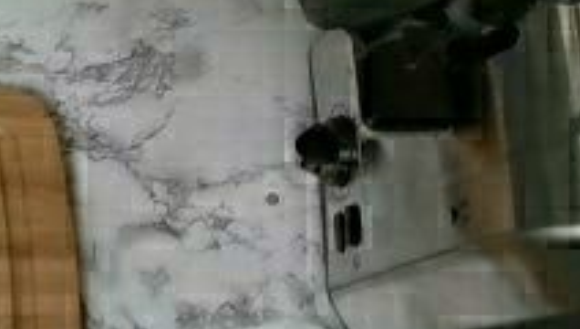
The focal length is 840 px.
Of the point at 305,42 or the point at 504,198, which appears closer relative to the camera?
the point at 504,198

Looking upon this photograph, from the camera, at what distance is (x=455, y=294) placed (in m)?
0.27

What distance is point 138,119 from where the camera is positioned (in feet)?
1.24

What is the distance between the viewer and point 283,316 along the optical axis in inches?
14.70

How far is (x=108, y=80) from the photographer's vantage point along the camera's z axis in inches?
14.93

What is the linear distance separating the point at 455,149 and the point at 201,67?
16.7 centimetres

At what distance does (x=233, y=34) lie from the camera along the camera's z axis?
15.75 inches

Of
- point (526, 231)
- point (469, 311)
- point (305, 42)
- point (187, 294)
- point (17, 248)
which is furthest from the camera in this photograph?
point (305, 42)

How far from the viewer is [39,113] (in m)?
0.35

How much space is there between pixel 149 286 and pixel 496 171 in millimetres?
175

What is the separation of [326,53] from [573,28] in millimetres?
138

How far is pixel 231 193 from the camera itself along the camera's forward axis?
0.38 meters

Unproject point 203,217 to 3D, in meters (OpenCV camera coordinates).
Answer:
(-0.039, 0.024, 0.375)

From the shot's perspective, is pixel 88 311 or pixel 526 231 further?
pixel 88 311

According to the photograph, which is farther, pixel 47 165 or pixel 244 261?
pixel 244 261

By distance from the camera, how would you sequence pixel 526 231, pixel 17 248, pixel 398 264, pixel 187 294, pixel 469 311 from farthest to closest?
pixel 187 294 > pixel 17 248 > pixel 398 264 > pixel 469 311 > pixel 526 231

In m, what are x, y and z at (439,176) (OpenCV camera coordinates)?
(0.046, 0.004, 0.265)

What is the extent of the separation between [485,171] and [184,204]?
16.5cm

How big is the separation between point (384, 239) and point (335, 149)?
0.05 m

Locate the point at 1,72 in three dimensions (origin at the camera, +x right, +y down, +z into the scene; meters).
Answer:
(-0.127, -0.040, 0.368)

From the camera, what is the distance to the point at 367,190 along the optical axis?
1.033 feet

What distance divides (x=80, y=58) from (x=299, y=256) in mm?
133

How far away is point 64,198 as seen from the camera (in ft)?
1.12
